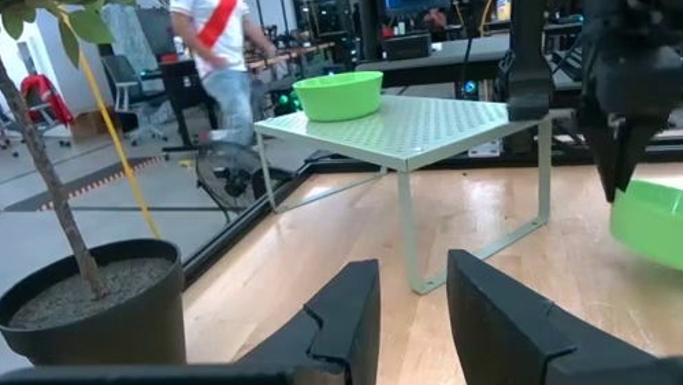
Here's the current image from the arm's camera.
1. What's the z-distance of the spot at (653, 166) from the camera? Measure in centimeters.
About 61.5 centimeters.
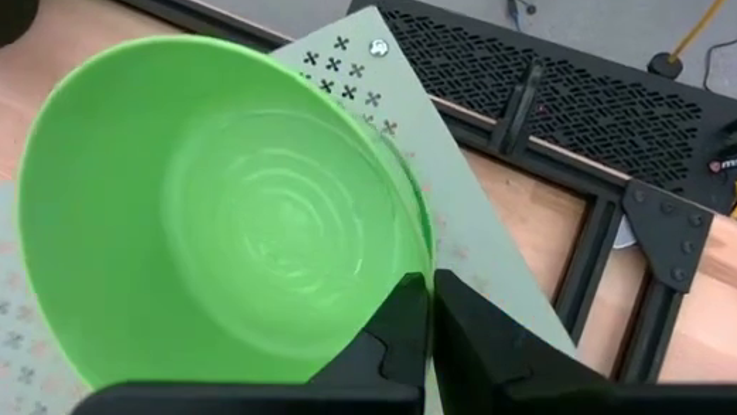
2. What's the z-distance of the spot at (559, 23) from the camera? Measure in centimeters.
About 128.9 centimeters.
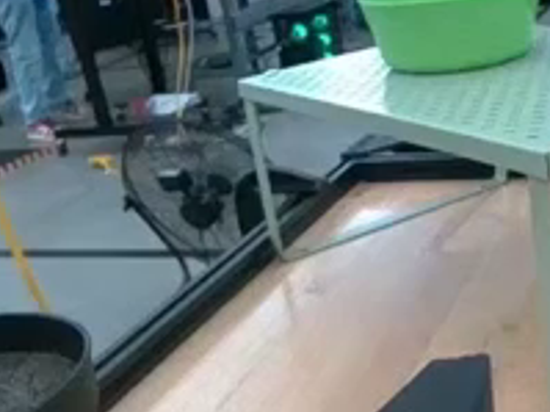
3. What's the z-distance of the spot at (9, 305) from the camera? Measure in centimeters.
About 284.2 centimeters.
